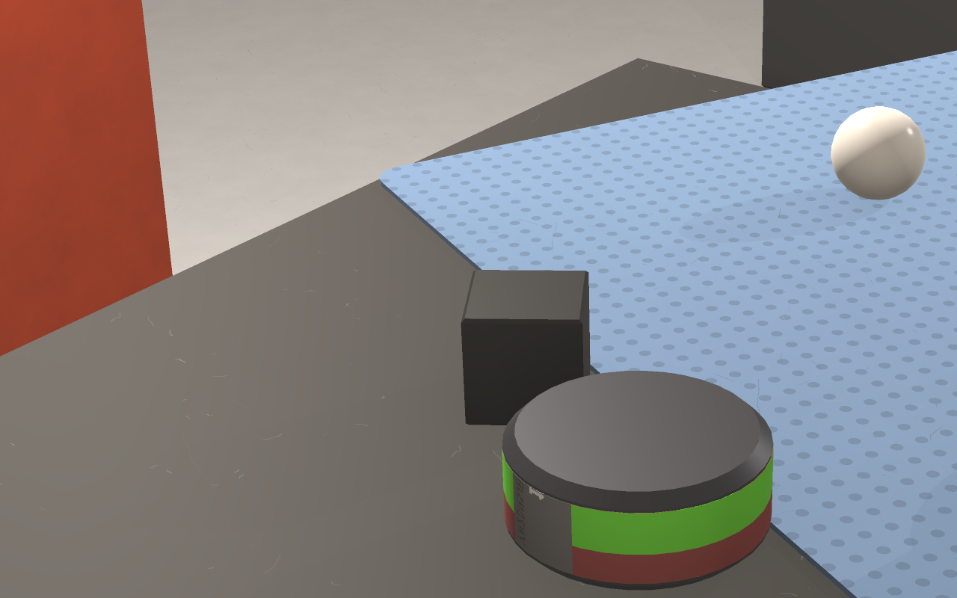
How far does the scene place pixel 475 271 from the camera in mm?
751

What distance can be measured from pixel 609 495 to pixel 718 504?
3.3cm

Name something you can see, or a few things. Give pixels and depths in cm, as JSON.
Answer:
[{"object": "cube", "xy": [522, 338], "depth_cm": 71.7}, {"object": "can", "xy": [638, 479], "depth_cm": 62.5}]

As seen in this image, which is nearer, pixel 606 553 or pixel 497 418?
pixel 606 553

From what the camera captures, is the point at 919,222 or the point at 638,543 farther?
the point at 919,222

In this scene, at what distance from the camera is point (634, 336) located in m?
0.788

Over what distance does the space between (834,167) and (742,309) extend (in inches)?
4.53

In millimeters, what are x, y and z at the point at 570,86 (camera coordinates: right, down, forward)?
(146, -340, 3328)

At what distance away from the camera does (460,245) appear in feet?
2.850

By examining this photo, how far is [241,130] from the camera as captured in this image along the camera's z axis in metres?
3.206

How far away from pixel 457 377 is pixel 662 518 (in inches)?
6.54

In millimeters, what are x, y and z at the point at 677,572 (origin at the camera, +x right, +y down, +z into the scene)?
(60, 83, 628)

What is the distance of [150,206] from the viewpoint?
6.627ft

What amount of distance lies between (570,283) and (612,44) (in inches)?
110.38

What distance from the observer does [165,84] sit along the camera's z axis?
3410 mm

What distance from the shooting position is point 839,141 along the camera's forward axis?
2.895 feet

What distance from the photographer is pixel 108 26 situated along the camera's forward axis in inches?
75.60

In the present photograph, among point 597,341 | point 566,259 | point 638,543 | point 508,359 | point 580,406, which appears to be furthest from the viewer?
point 566,259
